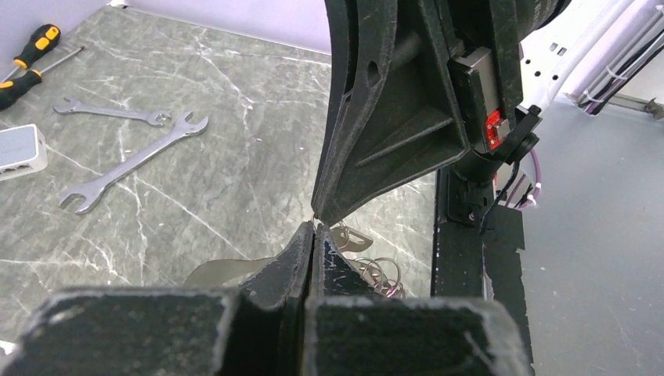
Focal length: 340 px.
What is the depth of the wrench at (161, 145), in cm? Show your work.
Actual size ~ 20.3 cm
Endpoints: (82, 197), (207, 116)
Apparent size = sqrt((207 - 82)**2 + (197 - 116)**2) = 149 px
Depth = focal length * actual size / apparent size = 340 * 20.3 / 149 = 46.3 cm
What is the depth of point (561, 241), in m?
0.475
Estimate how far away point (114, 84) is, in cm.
56.0
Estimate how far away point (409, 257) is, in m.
0.438
